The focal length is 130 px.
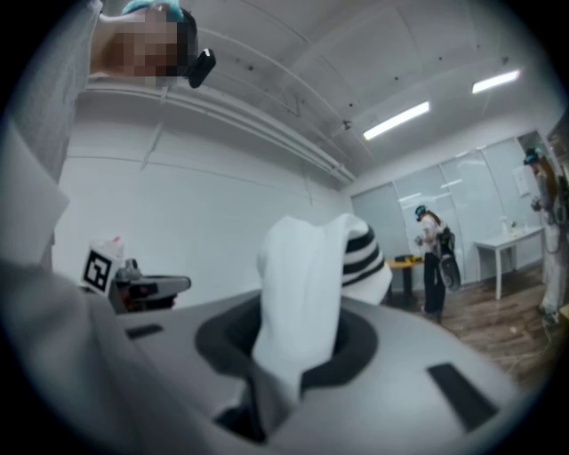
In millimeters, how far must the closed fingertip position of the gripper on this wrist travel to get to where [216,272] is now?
1379

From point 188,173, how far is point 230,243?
3.010 feet

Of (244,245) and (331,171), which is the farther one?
(331,171)

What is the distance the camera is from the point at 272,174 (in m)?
2.085

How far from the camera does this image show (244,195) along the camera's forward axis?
64.39 inches

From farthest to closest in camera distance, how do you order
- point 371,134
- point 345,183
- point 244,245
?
point 345,183
point 371,134
point 244,245

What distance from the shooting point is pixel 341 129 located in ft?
7.855

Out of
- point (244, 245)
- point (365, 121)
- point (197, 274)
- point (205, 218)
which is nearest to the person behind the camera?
point (197, 274)

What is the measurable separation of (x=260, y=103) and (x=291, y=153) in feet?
3.768

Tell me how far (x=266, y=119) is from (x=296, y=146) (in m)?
0.659

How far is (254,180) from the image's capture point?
70.83 inches

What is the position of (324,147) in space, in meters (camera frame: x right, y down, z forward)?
(0.900, -1.849, 3.010)

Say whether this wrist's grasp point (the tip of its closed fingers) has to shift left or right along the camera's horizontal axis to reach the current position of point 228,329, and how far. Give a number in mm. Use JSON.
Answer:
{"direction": "left", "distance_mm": 25}

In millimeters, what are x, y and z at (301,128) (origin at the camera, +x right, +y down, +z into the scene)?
(290, -2074, 2588)

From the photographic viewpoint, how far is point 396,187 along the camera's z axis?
95.99 inches

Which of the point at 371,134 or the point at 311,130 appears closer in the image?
the point at 371,134

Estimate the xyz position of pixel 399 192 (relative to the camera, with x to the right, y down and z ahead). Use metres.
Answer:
(2.428, -0.657, 2.400)

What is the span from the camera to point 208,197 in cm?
132.6

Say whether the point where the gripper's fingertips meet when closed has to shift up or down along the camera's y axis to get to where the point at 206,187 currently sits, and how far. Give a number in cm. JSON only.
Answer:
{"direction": "up", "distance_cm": 43.8}

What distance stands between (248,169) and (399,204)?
3.066 metres

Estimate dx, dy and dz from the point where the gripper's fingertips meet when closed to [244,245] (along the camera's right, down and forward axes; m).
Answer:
(-0.502, 0.214, 1.366)

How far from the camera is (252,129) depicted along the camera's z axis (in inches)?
58.80

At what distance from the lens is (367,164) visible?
2.946 metres

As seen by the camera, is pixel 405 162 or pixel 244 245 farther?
pixel 405 162

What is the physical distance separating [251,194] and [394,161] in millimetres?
3193

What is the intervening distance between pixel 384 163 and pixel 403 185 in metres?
0.686

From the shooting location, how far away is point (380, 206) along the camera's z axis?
8.934 feet
